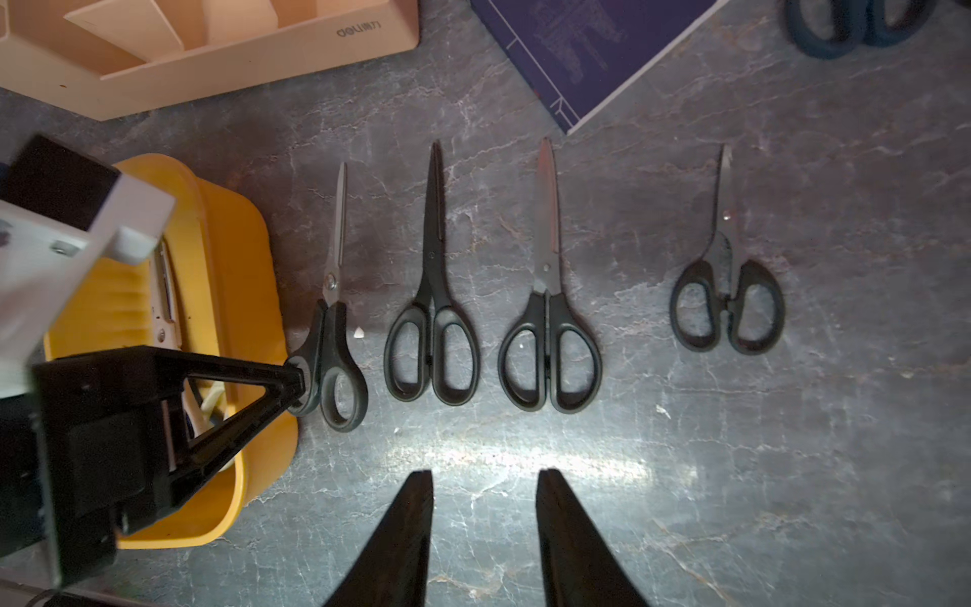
**The storage box @ [193, 53] right or left of gripper?**
left

**If the dark blue book @ [581, 47] were picked up and set down at the storage box @ [193, 53], which way would it have moved across the image: left or right?**
left

**Would 40 centimetres of travel straight ahead put the fingertips further forward than the dark blue book @ [581, 47]?**
yes

